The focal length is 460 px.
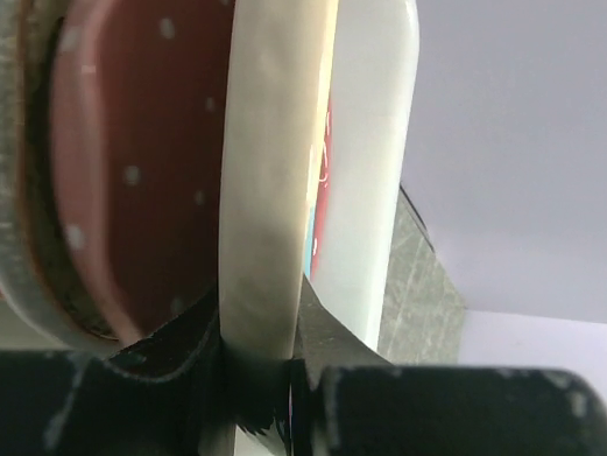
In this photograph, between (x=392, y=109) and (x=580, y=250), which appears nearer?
(x=392, y=109)

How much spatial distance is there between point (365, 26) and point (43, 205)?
257 millimetres

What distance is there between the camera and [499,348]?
3.128ft

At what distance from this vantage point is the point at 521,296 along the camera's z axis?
2.917 ft

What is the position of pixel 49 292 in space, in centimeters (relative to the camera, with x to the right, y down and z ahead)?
(-7.5, 1.9, 13.2)

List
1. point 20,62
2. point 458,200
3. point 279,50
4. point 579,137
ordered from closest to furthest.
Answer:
point 279,50
point 20,62
point 579,137
point 458,200

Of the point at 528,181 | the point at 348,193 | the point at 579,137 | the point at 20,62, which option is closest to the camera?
the point at 20,62

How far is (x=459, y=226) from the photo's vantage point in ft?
2.385

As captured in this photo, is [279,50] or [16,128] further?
[16,128]

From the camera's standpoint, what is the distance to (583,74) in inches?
15.44

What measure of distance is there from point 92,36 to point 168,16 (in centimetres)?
2.3

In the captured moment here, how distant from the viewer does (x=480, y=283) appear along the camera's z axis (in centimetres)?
88.9

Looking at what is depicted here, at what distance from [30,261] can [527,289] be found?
88.4 cm

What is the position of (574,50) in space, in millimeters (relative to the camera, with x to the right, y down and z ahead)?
(220, -143, 373)

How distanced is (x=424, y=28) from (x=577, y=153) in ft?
0.742

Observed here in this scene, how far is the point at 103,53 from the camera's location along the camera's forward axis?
114 mm

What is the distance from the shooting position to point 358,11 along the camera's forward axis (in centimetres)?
31.0

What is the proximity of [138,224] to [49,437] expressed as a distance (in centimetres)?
9.9

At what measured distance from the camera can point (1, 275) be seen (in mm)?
128

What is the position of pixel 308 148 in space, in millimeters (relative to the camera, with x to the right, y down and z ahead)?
(1, -14, 78)

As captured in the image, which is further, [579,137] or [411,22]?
[579,137]

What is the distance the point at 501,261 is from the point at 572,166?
0.305 m

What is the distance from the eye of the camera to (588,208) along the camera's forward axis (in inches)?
22.57
